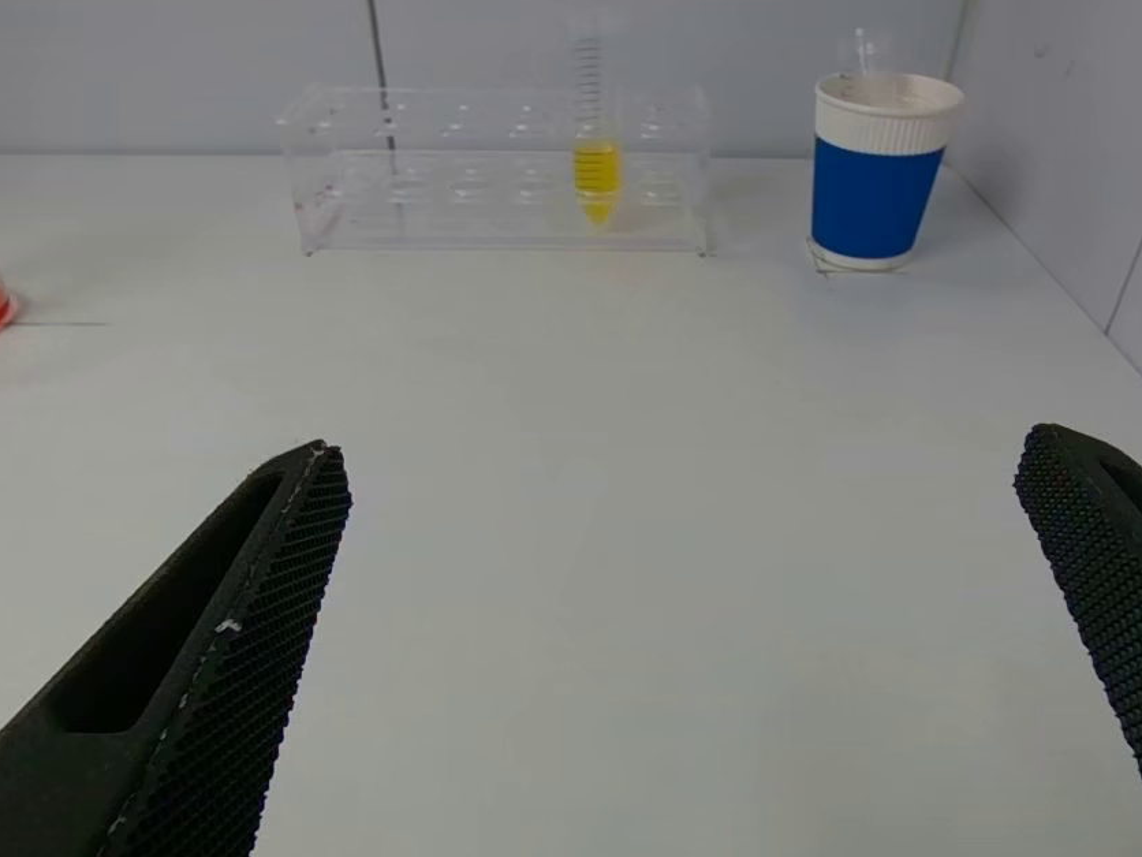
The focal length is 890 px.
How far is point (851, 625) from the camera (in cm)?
29.0
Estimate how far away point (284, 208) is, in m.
0.57
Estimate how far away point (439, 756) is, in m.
0.25
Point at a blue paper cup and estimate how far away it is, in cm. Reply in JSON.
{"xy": [884, 112], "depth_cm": 44.1}
